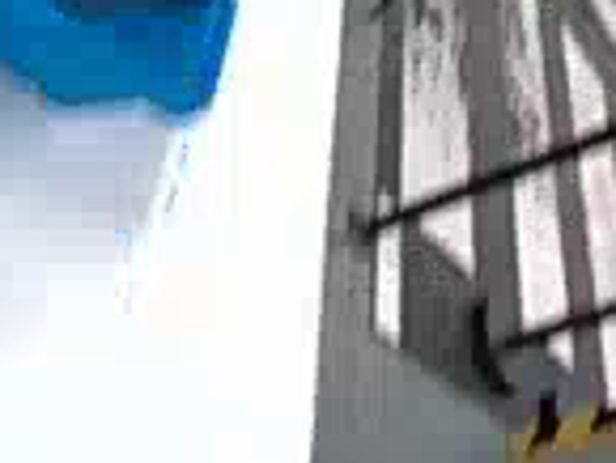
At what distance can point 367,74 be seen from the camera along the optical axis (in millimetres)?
2647

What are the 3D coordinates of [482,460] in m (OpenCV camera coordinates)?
(0.461, 0.614, 2.420)

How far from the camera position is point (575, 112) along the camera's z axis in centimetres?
443.7

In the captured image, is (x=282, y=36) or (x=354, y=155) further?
(x=354, y=155)

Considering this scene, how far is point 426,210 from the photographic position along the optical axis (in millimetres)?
2214

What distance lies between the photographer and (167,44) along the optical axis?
0.53 meters

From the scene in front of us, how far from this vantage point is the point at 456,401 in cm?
241.4

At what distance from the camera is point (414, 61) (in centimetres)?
295.1

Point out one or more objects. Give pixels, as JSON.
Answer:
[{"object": "blue bin", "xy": [159, 53]}]

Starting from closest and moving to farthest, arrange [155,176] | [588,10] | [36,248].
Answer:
[36,248], [155,176], [588,10]

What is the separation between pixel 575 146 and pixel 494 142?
136.4 centimetres

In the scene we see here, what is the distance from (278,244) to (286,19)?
21.1 cm

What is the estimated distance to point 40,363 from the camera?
1.522 ft

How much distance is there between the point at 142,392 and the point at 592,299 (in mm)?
3423

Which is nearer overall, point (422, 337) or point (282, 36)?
point (282, 36)

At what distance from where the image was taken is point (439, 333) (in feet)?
8.11

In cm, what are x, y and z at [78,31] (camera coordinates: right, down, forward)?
(-9.7, -8.9, 45.3)

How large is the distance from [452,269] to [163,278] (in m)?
2.18
